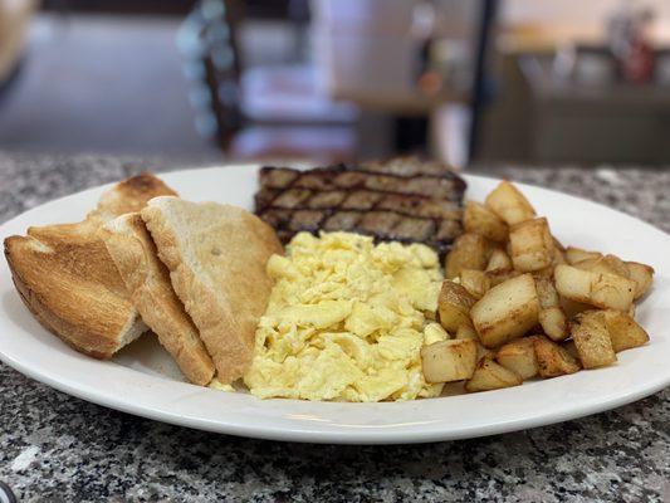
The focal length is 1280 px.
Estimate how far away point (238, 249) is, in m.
0.585
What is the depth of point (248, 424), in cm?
47.7
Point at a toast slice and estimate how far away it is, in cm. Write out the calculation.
Position in the image: (216, 273)
Edges: (191, 203), (248, 366)
Apparent size = √((248 - 191)² + (366 - 203)²) = 173 px
Physical size ≈ 7.4 cm
Depth = focal length · physical size / apparent size = 1280 · 7.4 / 173 = 54.8 cm
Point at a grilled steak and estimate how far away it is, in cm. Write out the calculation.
Position in the image: (366, 201)
Edges: (255, 196), (461, 204)
Apparent size = √((461 - 255)² + (204 - 196)²) = 206 px
Physical size ≈ 10.5 cm
Depth = focal length · physical size / apparent size = 1280 · 10.5 / 206 = 65.2 cm
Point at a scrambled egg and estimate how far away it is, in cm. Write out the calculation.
Position in the image: (347, 321)
Edges: (244, 376), (440, 273)
Apparent size = √((440 - 244)² + (376 - 273)²) = 221 px
Physical size ≈ 9.3 cm
Depth = focal length · physical size / apparent size = 1280 · 9.3 / 221 = 53.9 cm
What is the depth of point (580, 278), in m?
0.547
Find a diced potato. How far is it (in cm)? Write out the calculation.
Position in the image: (595, 287)
Edges: (554, 277), (632, 297)
Apparent size = √((632 - 554)² + (297 - 277)²) = 81 px
Physical size ≈ 3.4 cm
Depth = focal length · physical size / apparent size = 1280 · 3.4 / 81 = 53.7 cm
